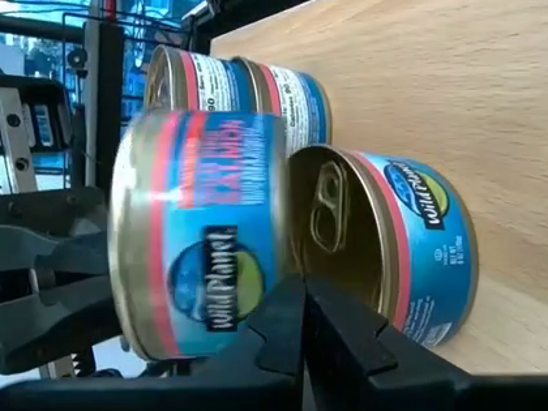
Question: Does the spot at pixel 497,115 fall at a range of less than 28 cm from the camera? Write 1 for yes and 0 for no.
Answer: 1

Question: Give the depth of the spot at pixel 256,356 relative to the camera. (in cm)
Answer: The spot at pixel 256,356 appears at a camera distance of 6.3 cm.

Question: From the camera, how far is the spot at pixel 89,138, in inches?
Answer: The distance between the lens and the spot at pixel 89,138 is 34.2 in.

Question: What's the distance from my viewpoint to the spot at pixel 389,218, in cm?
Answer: In this image, the depth of the spot at pixel 389,218 is roughly 12.9 cm.

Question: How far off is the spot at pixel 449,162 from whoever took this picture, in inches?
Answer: Looking through the camera, the spot at pixel 449,162 is about 6.2 in away.

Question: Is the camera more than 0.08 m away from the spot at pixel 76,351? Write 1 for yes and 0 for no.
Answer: 1

